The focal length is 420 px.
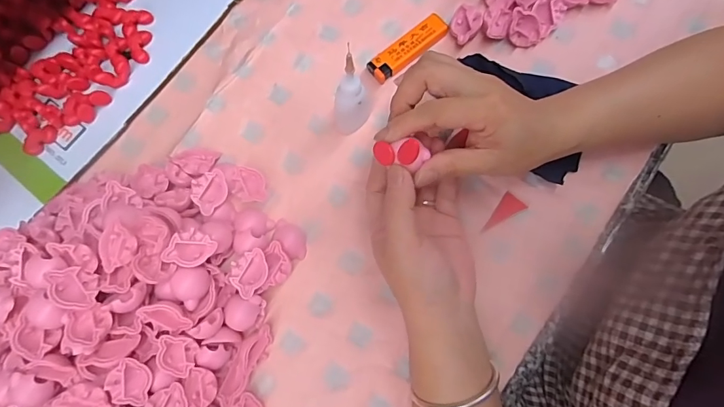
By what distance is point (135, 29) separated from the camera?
0.383 m

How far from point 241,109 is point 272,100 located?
3.0 centimetres

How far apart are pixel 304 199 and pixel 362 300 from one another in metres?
0.099

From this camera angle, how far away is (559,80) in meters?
0.374

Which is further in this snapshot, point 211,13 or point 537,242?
point 211,13

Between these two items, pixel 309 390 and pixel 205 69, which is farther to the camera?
pixel 205 69

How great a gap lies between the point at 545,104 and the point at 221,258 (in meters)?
0.277

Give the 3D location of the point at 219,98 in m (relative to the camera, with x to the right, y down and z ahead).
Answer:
(-0.130, -0.096, 0.384)

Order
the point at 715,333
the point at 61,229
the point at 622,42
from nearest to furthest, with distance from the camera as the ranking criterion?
the point at 715,333 < the point at 61,229 < the point at 622,42

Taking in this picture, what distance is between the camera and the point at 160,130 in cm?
38.0

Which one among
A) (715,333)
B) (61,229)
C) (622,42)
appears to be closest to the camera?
(715,333)

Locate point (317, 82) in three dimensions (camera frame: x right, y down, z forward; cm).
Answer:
(-4.0, -11.1, 38.4)

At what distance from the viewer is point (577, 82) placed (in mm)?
377

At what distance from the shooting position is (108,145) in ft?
1.224

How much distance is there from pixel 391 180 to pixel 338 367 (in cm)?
16.0

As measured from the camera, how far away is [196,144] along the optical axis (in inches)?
14.90

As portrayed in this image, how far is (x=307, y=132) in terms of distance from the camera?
0.373 meters

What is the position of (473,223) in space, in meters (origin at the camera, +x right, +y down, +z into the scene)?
(0.095, 0.017, 0.358)

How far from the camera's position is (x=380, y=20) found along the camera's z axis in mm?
402

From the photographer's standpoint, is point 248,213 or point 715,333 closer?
point 715,333

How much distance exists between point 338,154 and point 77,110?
0.750 feet

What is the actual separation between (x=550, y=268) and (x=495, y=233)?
5.3 cm

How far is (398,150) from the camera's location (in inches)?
11.02
